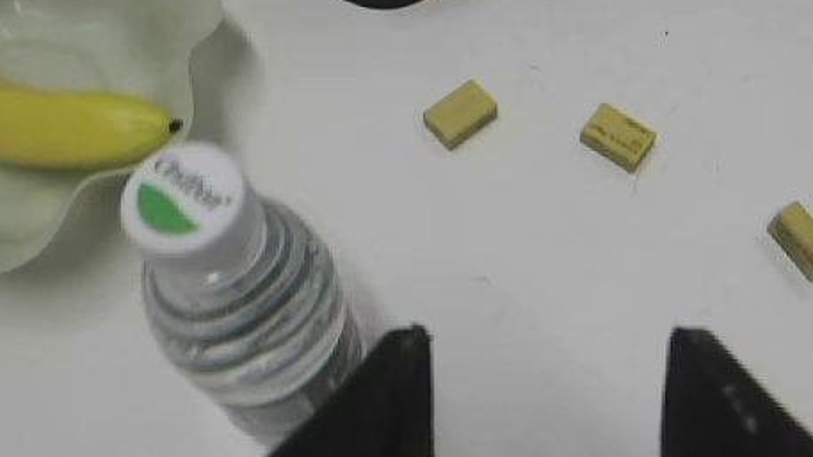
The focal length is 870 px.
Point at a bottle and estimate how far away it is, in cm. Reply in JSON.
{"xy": [242, 304], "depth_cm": 24.7}
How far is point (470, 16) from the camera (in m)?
0.472
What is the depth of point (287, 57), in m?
0.453
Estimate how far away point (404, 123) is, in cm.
43.7
